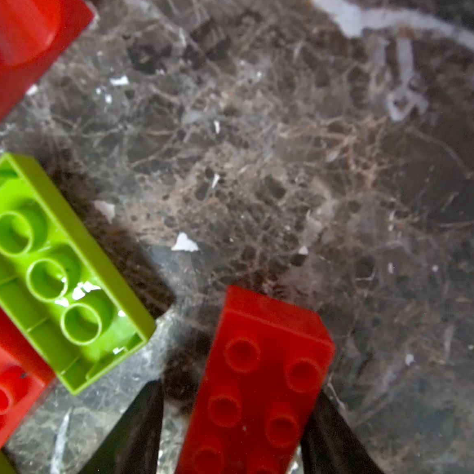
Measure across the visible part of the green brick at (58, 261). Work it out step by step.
Real size ~ 3.4 cm
Endpoints: (2, 307), (91, 236)
Size in pixels = sqrt((91 - 2)**2 + (307 - 236)**2) = 114 px
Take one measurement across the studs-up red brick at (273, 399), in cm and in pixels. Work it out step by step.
Real size ~ 3.0 cm
Endpoints: (203, 379), (311, 410)
Size in pixels = sqrt((311 - 203)**2 + (410 - 379)**2) = 112 px
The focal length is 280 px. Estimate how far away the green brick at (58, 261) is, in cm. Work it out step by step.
Distance = focal length * real size / size in pixels = 280 * 3.4 / 114 = 8.4 cm
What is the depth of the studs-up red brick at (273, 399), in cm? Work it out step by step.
Distance = focal length * real size / size in pixels = 280 * 3.0 / 112 = 7.5 cm
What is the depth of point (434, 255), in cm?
8.5
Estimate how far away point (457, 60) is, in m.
0.08
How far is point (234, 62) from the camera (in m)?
0.08
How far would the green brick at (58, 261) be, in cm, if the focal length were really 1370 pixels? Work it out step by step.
Distance = focal length * real size / size in pixels = 1370 * 3.4 / 114 = 40.9 cm
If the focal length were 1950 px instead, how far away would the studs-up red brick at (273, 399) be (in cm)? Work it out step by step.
Distance = focal length * real size / size in pixels = 1950 * 3.0 / 112 = 52.2 cm
